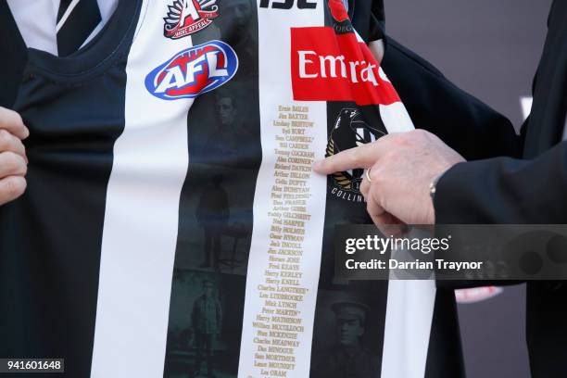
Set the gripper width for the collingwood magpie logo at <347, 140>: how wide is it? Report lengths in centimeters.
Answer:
6.3 cm
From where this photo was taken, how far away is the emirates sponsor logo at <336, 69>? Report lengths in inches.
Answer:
46.8 in
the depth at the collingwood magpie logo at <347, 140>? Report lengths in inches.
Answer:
46.5 in
